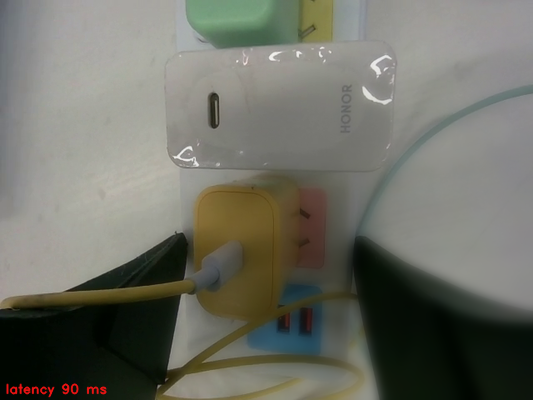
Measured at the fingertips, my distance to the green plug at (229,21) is 4 in.
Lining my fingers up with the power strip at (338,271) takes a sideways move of 1 in to the right.
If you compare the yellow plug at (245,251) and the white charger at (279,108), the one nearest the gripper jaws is the yellow plug.
